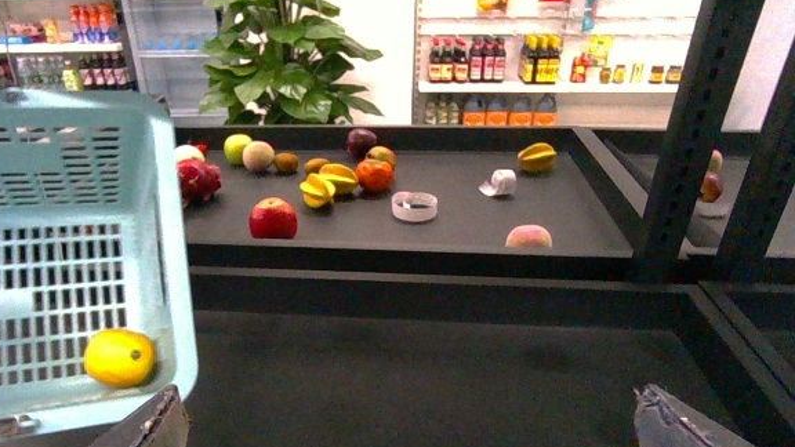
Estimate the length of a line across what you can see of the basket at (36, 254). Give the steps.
Physical span ≈ 28.1 cm
Opposite edges: (54, 91), (54, 431)
Apparent span = 431 - 91 = 340 px
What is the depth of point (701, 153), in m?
0.72
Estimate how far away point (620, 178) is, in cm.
114.9
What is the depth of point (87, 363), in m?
0.53
